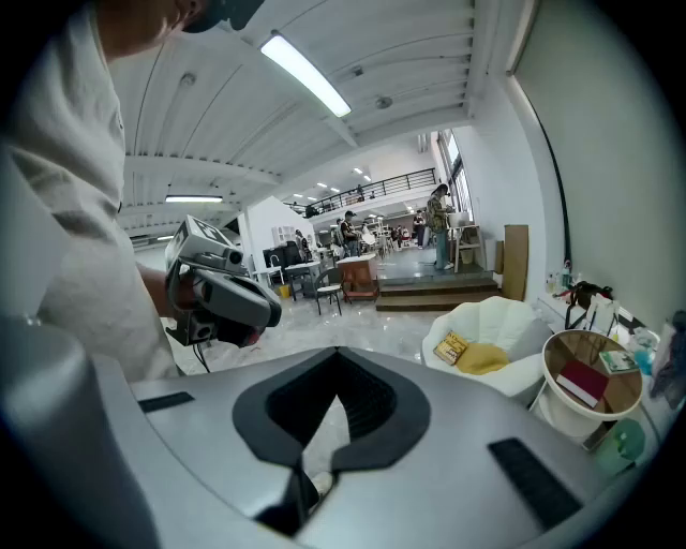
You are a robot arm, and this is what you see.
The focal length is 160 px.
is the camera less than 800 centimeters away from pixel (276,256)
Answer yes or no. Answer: yes
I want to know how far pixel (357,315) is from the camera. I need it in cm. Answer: around 233 centimeters
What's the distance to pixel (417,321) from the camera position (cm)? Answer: around 185 centimeters
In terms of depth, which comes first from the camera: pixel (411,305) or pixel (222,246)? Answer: pixel (222,246)
